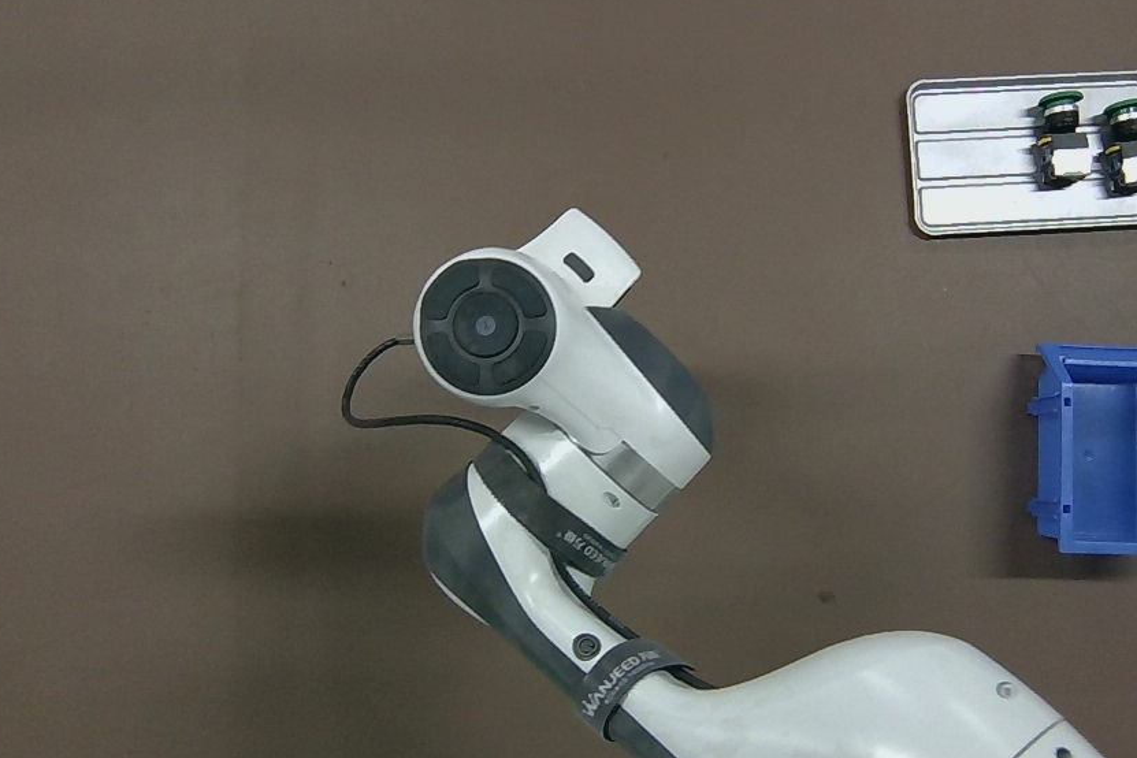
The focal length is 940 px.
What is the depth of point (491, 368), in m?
0.448
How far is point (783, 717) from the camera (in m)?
0.399
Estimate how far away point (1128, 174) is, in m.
0.848
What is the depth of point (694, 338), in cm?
85.3
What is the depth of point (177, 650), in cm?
81.9
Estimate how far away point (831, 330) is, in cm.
85.6
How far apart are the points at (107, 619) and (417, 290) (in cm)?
39.7
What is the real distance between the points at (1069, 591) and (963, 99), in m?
0.462
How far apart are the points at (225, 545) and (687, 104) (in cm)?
58.1
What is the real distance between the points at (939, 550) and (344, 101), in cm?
68.6
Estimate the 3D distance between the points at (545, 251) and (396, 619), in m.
0.417
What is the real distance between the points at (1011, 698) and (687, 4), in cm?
71.2
